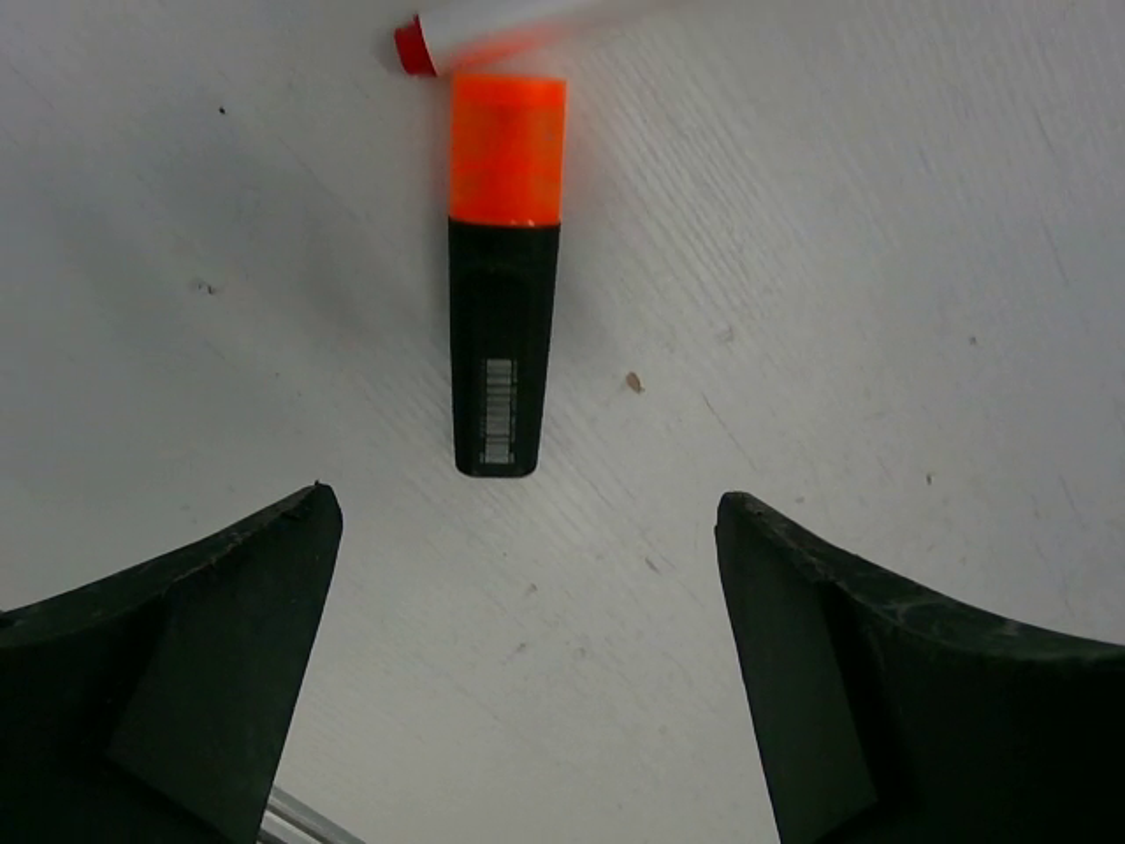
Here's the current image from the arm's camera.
Operator: Ignore everything else; how wide is the orange cap at pixel <510, 118>, in cm?
Robot: 2.6 cm
